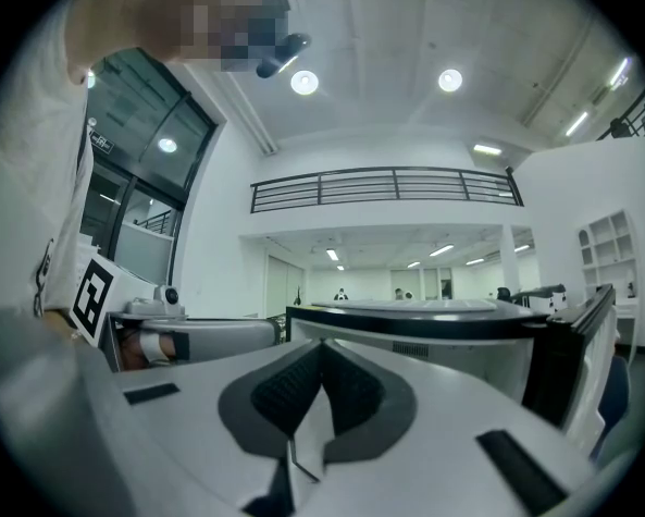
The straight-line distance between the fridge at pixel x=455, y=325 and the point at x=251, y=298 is 4.48 m.
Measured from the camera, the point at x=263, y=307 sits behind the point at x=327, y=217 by 1.29 m.
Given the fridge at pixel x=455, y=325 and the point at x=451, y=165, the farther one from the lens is the point at x=451, y=165.
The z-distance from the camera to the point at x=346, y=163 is 3.78 m.
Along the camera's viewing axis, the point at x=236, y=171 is 3.45 m out.
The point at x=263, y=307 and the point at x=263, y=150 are 4.70 m apart.
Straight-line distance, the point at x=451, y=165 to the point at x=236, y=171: 5.49 m.
